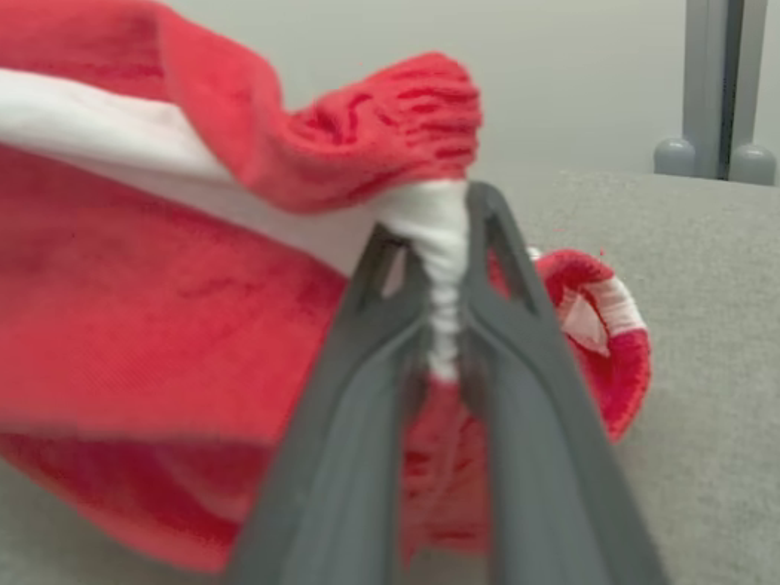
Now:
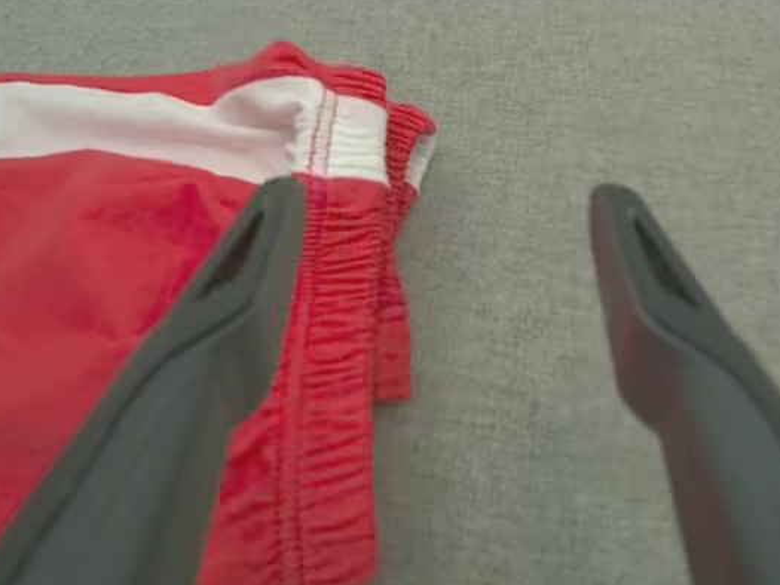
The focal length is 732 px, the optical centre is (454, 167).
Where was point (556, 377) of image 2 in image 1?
[772, 558]
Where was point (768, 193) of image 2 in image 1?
out of view
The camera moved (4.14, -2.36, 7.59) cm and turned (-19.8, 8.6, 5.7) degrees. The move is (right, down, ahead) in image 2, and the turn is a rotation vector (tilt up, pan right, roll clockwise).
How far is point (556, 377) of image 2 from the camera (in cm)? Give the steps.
Same point in image 1: (772, 558)
Lens distortion: small
Corrected for the turn = (772, 558) rotated by (19.8, -8.6, -5.7) degrees = (643, 240)
Parallax in y = 240 − 377 = -137 px
Pixels from centre = 240 − 167 = 73 px
Depth = (focal length × move down − pixels from centre × move ahead) / parallax = (732 × (-2.36) − 73 × 7.59) / (-137) = (-1727.52 − 554.07) / (-137) = -2281.59 / (-137) = 16.7 cm
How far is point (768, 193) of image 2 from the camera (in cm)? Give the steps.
Same point in image 1: out of view, so can't triangulate
Estimated depth ≈ 20.3 cm
